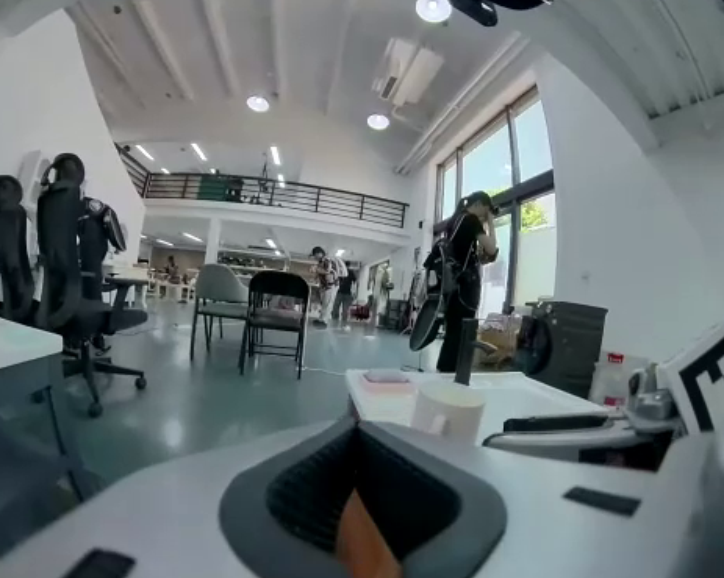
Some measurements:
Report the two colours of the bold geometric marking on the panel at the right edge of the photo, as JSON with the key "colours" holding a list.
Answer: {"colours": ["black", "white"]}
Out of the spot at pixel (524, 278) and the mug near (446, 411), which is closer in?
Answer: mug near (446, 411)
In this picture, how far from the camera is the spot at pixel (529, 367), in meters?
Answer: 1.66
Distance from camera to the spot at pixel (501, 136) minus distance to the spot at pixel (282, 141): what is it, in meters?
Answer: -1.93
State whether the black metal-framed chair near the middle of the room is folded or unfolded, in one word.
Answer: Unfolded
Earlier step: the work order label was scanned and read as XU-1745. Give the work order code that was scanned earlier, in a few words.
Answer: Work order XU-1745
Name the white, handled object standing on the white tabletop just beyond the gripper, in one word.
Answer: Mug
